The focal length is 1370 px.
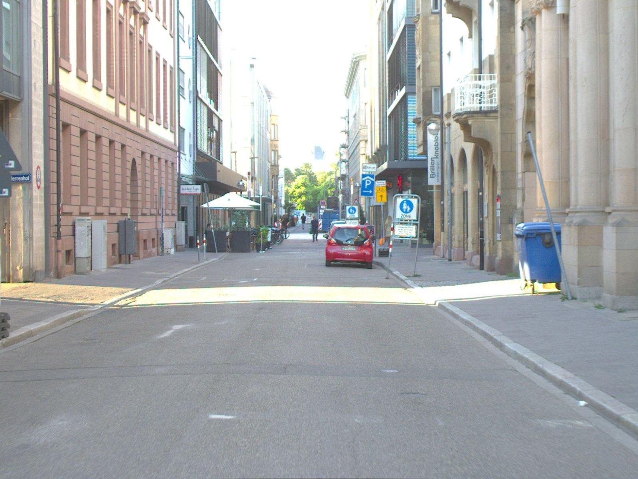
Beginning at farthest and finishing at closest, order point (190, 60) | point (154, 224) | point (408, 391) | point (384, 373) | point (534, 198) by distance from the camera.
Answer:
point (190, 60), point (154, 224), point (534, 198), point (384, 373), point (408, 391)

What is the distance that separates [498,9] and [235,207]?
112ft

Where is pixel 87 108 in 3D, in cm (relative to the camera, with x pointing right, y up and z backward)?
(-630, 354, -3718)

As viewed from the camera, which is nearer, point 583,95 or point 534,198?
point 583,95

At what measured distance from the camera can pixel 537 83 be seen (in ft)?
110

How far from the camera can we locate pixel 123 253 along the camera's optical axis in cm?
4328

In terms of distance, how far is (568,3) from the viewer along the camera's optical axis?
1079 inches

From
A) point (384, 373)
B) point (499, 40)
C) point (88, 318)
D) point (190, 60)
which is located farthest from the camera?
point (190, 60)

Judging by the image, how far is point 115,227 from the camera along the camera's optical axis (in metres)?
39.8

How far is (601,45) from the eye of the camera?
2383cm

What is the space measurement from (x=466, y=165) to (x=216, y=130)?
33.7m

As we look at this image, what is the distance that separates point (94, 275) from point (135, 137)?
11.1m

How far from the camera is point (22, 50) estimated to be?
30851mm

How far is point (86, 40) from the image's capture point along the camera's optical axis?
3739 centimetres

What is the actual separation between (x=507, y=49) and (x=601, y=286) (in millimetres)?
14482

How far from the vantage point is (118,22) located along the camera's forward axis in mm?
43196

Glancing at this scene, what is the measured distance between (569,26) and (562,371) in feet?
48.7

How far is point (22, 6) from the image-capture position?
103ft

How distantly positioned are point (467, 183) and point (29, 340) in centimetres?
3269

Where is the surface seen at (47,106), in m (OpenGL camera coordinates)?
(-6.39, 3.11, -32.11)

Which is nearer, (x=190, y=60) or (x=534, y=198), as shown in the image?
(x=534, y=198)

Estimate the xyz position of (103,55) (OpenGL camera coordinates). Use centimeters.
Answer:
(-636, 540, -4033)

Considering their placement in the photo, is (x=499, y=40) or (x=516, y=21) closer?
(x=516, y=21)
